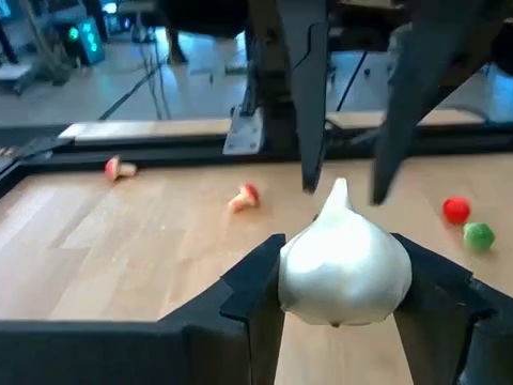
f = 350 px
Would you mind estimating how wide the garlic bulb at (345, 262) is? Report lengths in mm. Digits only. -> 28
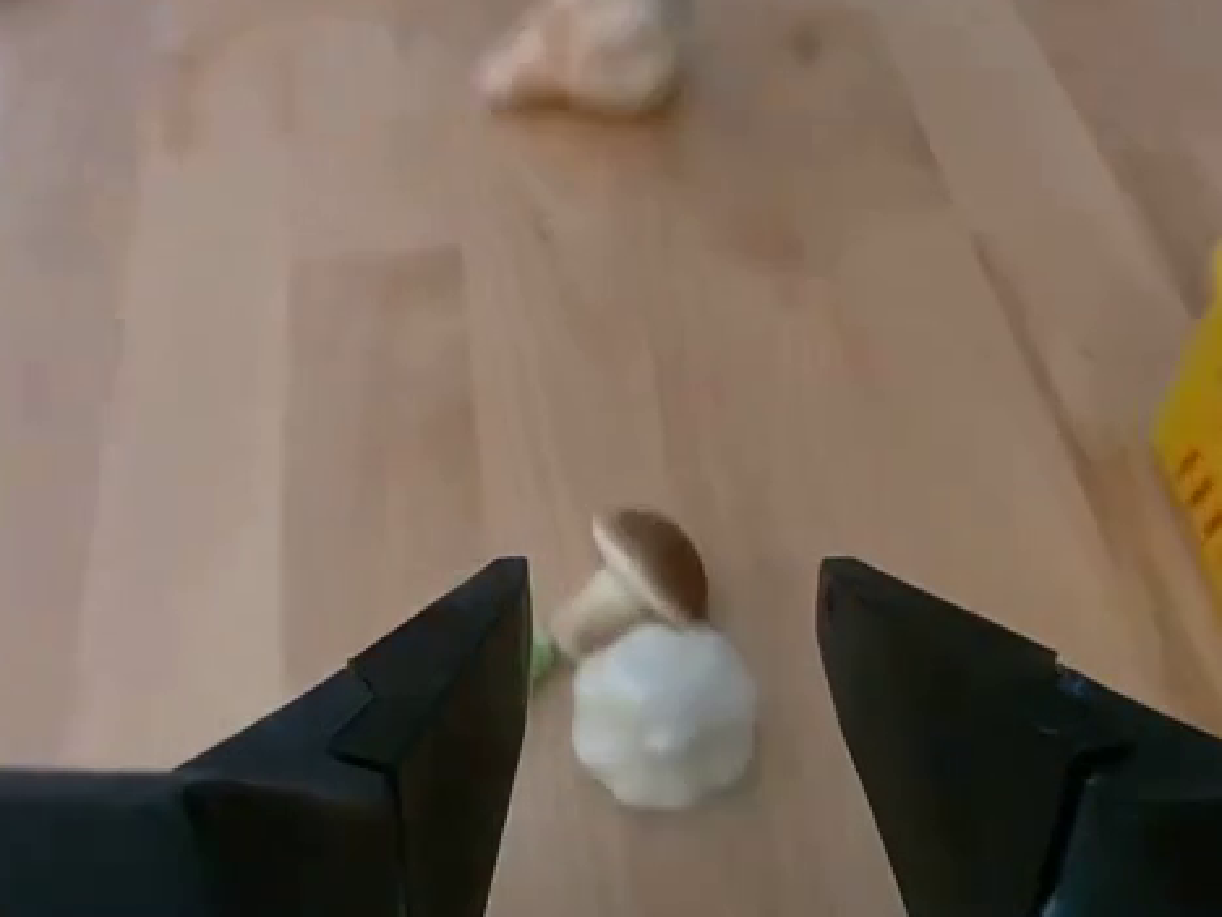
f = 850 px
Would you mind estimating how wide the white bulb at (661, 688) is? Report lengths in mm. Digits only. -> 33
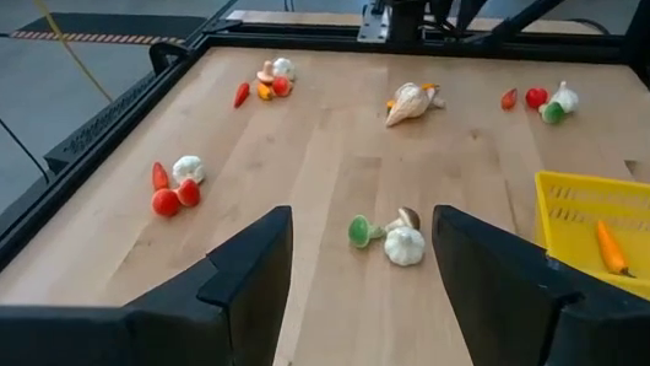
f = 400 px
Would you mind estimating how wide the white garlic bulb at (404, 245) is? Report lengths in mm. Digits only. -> 36
